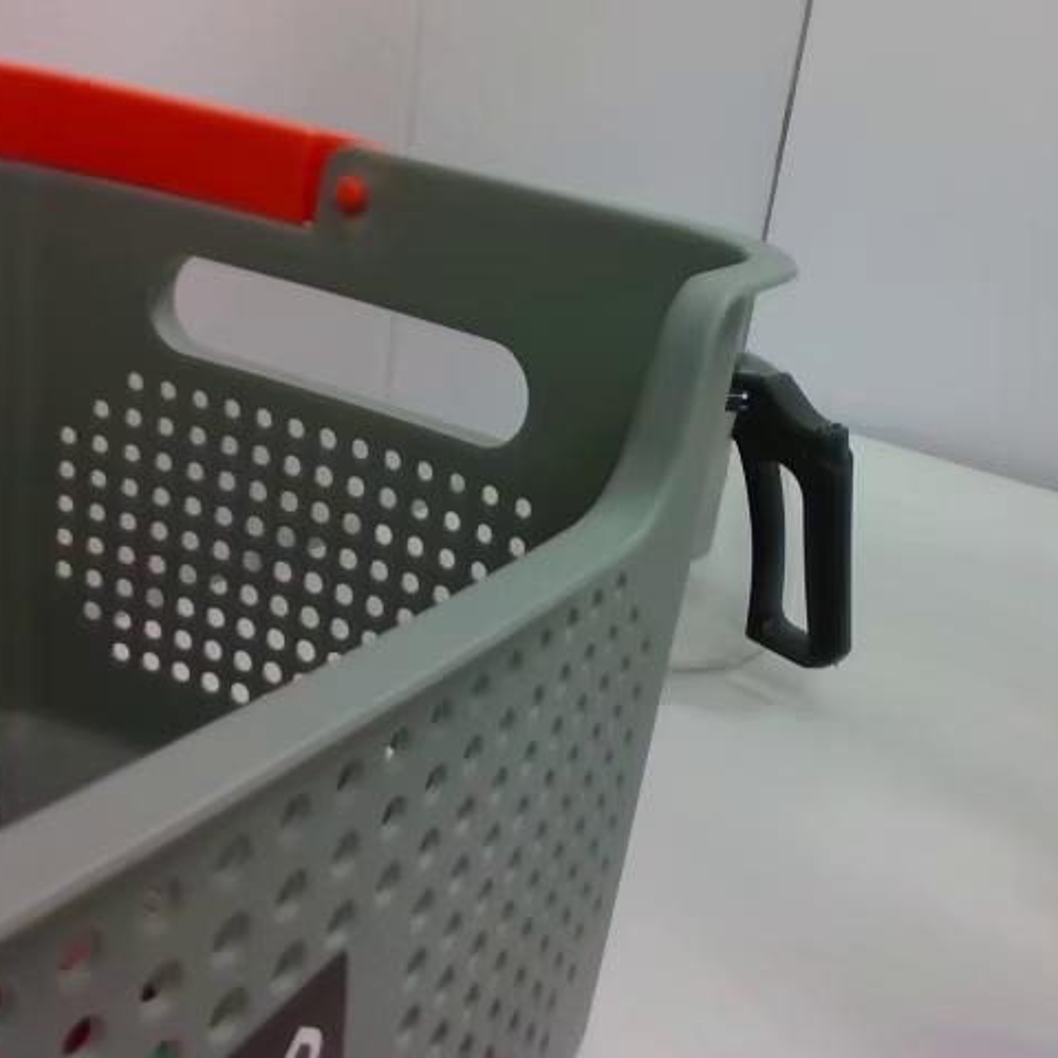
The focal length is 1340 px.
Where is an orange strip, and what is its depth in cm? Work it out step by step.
Position in the image: (148, 135)
Edge pixels: (136, 186), (156, 95)
Size in pixels = √((156 - 136)² + (186 - 95)²) = 93 px
True size ≈ 2.4 cm
Distance from the camera = focal length × true size / size in pixels = 1340 × 2.4 / 93 = 34.6 cm
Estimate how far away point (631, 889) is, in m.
0.389
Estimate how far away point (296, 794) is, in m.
0.155
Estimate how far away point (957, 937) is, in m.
0.393
